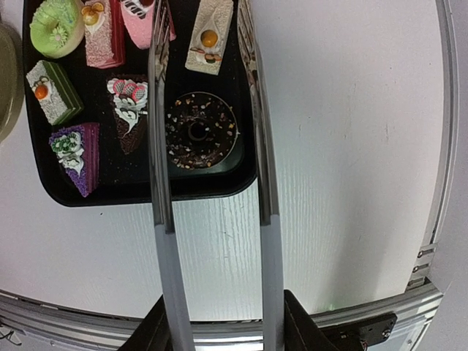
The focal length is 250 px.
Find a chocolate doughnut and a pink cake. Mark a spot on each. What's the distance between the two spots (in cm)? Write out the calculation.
Chocolate doughnut: pixel (200, 121), depth ≈ 20.4 cm
Pink cake: pixel (103, 20), depth ≈ 17.1 cm
Difference across the image ≈ 12.5 cm
Depth difference = 20.4 - 17.1 = 3.3 cm
Straight-line distance = √(difference across the image² + depth difference²) = √(12.5² + 3.3²) = 12.9 cm
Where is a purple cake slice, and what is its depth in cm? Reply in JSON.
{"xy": [75, 144], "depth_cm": 20.3}
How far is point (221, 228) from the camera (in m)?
0.27
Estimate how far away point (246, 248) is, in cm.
27.4
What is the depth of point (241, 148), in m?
0.24
